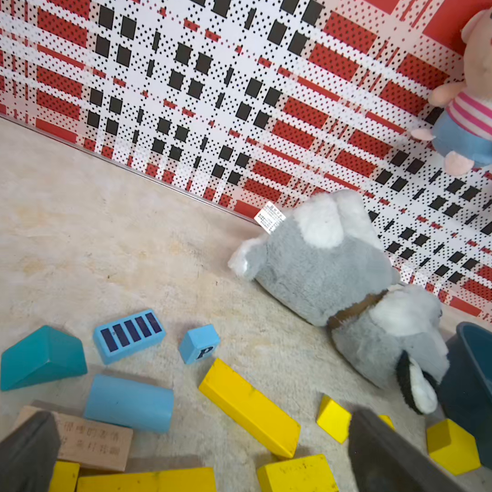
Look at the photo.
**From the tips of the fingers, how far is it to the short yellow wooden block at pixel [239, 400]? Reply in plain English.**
About 182 millimetres from the short yellow wooden block at pixel [239, 400].

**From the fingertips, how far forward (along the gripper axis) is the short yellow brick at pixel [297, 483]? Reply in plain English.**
The short yellow brick at pixel [297, 483]: 70 millimetres.

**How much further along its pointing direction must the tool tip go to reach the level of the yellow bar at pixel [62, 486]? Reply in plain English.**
Approximately 40 millimetres.

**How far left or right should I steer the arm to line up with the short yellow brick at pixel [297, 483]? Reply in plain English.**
73 millimetres right to line up with the short yellow brick at pixel [297, 483].

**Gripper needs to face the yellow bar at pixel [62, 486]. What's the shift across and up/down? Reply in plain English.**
Move the gripper 82 millimetres left and 108 millimetres down.

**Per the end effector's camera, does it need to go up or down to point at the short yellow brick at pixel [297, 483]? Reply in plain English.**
In the picture, down.

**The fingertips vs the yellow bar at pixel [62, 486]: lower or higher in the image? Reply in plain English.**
The fingertips are higher in the image.

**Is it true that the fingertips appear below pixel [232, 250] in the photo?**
Yes.

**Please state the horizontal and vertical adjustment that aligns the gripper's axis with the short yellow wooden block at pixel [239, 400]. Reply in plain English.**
The alignment correction needed for the short yellow wooden block at pixel [239, 400] in the gripper's frame is 33 millimetres right and 135 millimetres down.

